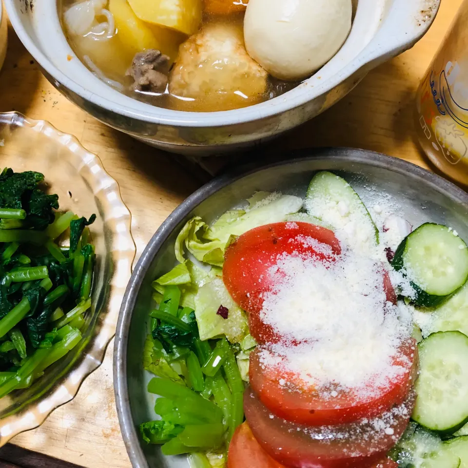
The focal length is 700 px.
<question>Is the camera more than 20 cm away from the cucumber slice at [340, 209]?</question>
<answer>yes</answer>
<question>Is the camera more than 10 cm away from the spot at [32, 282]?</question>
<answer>yes</answer>
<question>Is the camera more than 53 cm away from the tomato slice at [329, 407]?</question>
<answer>no</answer>
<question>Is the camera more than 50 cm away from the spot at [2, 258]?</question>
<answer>no</answer>
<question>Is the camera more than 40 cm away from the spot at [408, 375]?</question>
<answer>no</answer>
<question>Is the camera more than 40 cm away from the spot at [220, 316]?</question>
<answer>no</answer>
